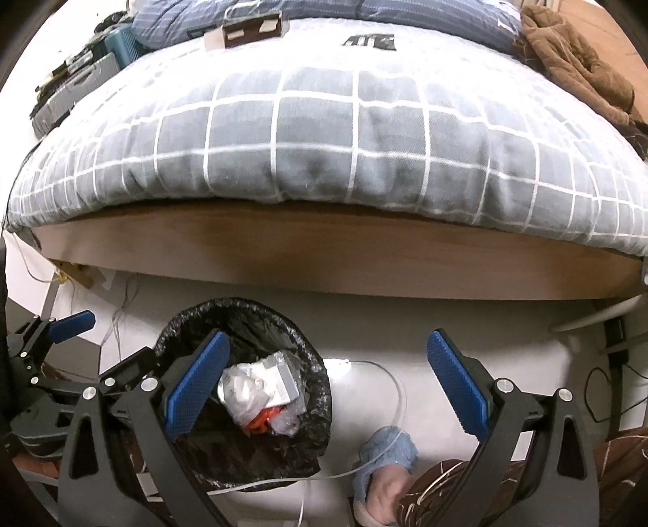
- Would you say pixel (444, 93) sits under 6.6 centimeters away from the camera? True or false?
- false
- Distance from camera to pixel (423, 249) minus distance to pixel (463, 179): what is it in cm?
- 9.3 centimeters
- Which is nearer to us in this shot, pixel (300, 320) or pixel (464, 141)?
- pixel (464, 141)
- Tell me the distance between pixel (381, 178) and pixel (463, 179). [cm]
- 5.6 centimeters
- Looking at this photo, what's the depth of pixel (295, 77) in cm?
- 13.3 centimeters
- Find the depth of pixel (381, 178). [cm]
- 14.6 centimeters
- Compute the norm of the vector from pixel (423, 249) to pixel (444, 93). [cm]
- 14.5 centimeters
